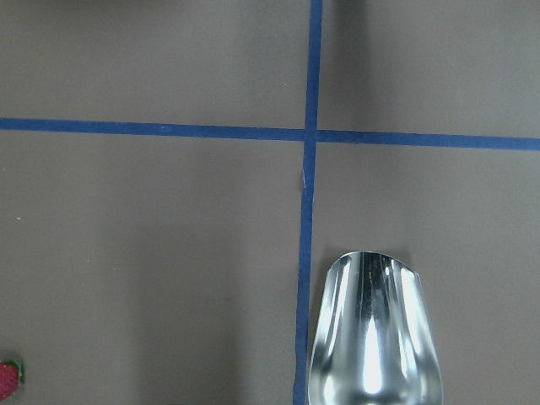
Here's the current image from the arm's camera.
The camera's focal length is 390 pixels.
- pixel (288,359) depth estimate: 12.9 in
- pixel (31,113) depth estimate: 13.1 in
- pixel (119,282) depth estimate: 13.0 in
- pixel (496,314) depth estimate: 12.8 in
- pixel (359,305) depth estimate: 12.4 in
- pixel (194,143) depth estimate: 13.0 in
